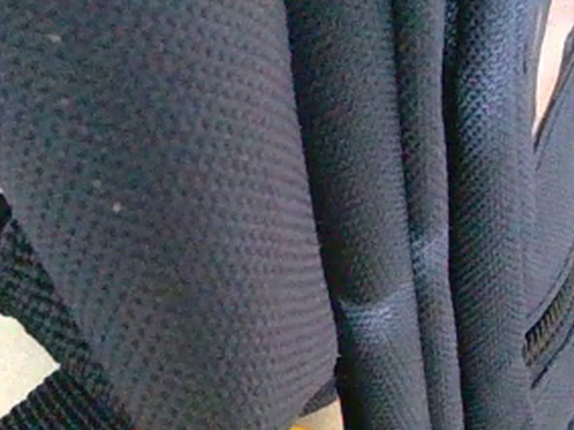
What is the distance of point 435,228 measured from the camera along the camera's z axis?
0.346ft

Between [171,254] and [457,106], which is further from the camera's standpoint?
[457,106]

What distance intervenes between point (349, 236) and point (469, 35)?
0.031 meters

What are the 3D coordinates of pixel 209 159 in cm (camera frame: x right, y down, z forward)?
(-0.6, -0.4, 6.1)

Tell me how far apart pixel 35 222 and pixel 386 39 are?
0.148 feet

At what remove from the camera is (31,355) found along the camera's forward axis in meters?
0.165

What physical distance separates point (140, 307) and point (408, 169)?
0.047m

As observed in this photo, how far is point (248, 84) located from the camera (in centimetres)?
6.3

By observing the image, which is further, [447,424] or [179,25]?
[447,424]

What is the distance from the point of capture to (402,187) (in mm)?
97

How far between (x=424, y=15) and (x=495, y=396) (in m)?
0.070

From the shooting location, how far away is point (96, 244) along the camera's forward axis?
0.196 ft

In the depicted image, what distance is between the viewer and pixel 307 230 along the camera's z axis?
0.252 ft

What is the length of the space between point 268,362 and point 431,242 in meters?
0.043

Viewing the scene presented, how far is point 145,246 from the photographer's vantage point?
0.198 feet

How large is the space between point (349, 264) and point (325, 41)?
0.026 meters

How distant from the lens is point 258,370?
0.222 feet

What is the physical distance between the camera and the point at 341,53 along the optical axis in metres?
0.083

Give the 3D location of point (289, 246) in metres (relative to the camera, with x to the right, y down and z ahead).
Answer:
(0.000, 0.003, 0.072)

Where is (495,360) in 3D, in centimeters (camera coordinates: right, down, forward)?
(3.3, 2.3, 12.8)
